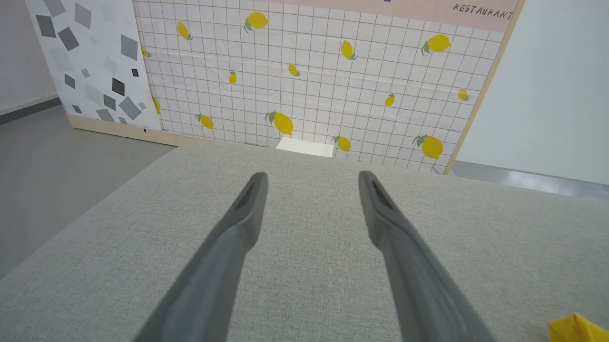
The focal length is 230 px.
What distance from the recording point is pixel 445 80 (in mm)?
775

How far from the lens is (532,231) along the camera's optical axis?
298 millimetres

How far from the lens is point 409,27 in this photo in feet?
2.356

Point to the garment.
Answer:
[575,328]

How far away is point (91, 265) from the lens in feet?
0.737

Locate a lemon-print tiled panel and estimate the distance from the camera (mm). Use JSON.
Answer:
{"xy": [309, 71], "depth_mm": 835}

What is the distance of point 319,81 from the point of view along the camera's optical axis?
849mm

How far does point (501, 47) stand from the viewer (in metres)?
0.700

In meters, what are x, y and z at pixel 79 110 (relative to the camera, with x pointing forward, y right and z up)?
(1.133, -1.141, 0.266)

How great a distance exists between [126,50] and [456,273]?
4.080ft

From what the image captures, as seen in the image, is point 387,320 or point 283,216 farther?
point 283,216

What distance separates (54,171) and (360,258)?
131.5cm

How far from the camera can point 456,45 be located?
0.719 m

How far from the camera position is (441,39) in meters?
0.719

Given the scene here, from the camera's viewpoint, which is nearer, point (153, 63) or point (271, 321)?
point (271, 321)

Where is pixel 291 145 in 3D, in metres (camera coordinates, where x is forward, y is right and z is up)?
(0.940, -0.047, 0.072)

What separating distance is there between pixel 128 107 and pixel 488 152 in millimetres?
1691

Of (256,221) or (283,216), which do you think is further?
(283,216)

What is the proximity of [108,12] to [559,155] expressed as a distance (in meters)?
1.994
